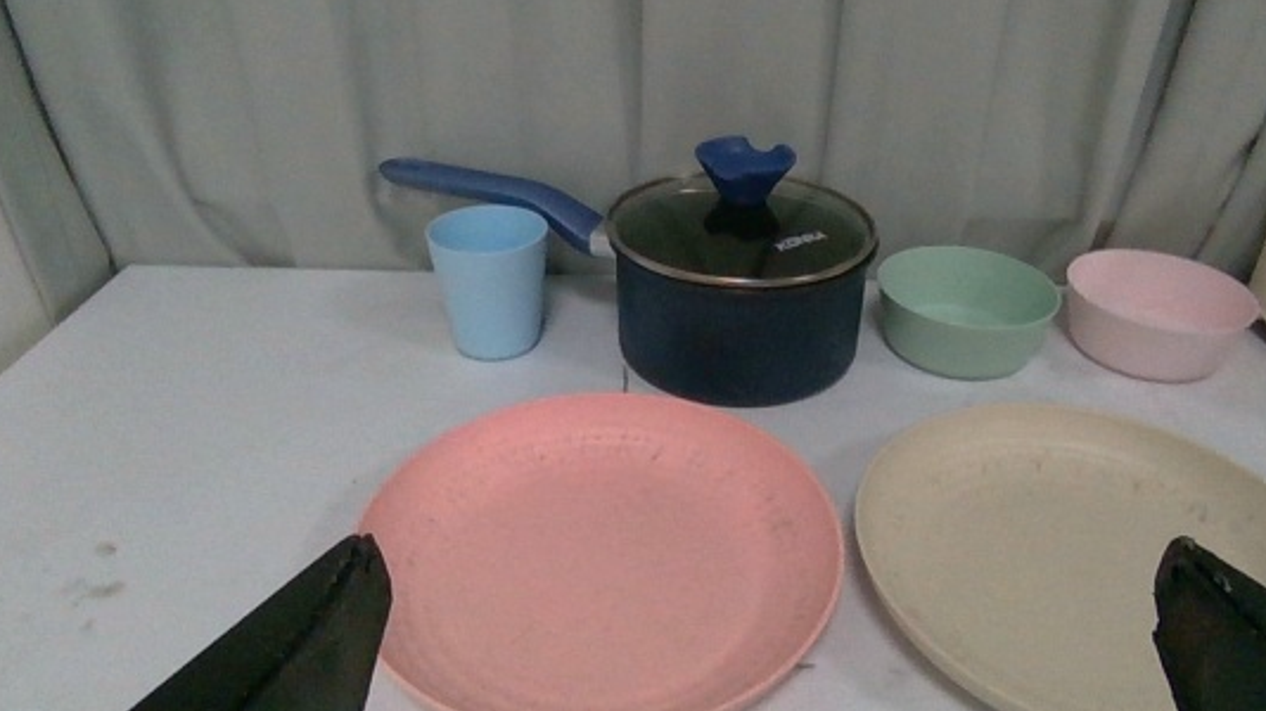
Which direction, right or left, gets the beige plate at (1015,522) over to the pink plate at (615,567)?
Left
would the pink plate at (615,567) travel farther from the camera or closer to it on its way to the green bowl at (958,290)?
Farther
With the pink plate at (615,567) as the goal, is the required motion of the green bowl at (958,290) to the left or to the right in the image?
Left
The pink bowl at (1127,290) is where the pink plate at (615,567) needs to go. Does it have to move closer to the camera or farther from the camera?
Farther
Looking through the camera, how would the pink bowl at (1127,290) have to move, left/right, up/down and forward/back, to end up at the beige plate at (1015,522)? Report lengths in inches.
6.0 inches to the left, 5.2 inches down, 7.5 inches back
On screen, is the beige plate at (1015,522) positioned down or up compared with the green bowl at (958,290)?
Down
